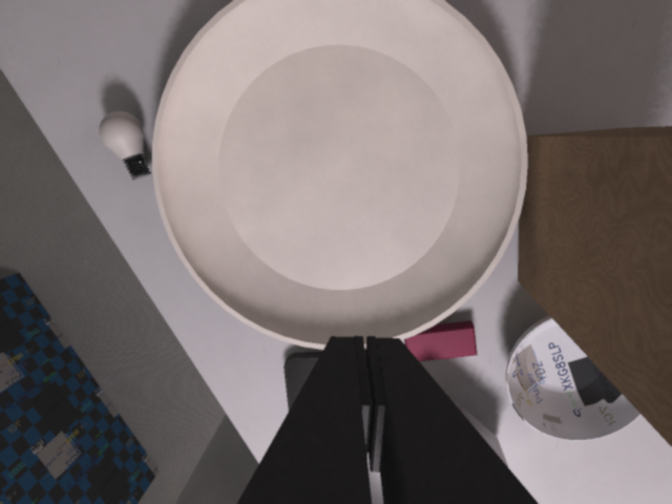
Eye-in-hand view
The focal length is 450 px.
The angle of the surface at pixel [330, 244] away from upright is 90 degrees.
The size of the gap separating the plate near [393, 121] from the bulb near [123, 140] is 1.4 cm.
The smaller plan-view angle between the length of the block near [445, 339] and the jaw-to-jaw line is 12 degrees.
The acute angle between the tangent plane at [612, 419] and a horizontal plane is 66 degrees.
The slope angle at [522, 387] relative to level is 45 degrees.
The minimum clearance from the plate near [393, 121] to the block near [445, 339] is 1.4 cm.
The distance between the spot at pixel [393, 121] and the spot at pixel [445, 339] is 14.7 cm.
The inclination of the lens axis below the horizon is 75 degrees.
